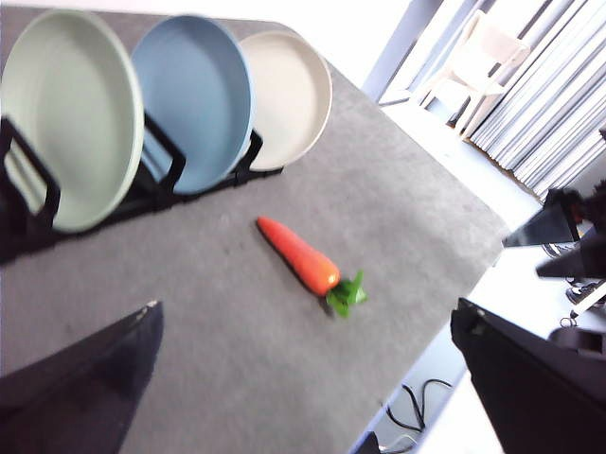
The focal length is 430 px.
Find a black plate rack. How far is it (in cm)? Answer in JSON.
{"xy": [26, 232], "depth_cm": 41.0}
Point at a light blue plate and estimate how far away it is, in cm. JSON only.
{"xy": [190, 65], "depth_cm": 52.6}
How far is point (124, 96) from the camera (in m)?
0.396
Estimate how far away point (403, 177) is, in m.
0.885
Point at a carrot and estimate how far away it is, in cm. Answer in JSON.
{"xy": [314, 269], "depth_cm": 54.0}
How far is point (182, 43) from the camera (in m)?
0.523
